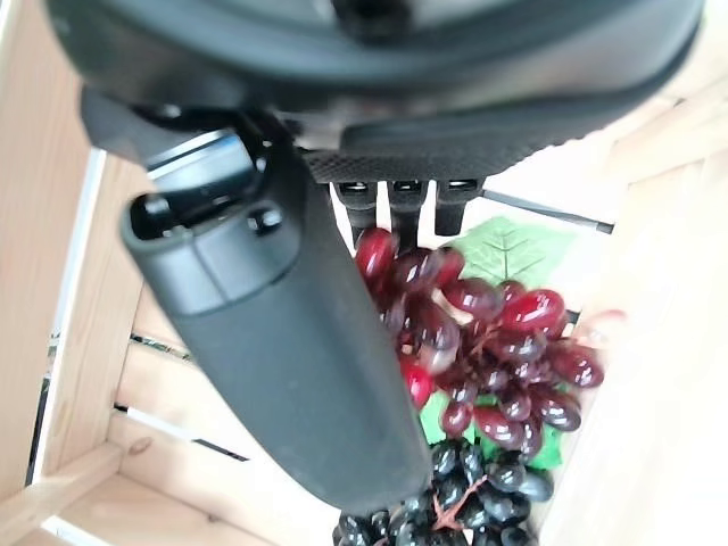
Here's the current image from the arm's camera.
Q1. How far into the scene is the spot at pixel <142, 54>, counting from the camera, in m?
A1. Around 0.042 meters

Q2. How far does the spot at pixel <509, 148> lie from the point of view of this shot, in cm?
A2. Around 6.1 centimeters

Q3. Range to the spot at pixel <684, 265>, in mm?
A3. Around 180 millimeters

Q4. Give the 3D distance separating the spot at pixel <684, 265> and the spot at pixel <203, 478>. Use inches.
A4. Around 14.6 inches

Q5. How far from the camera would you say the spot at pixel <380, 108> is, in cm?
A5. Around 4.9 centimeters

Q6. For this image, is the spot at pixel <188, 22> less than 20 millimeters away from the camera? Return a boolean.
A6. False

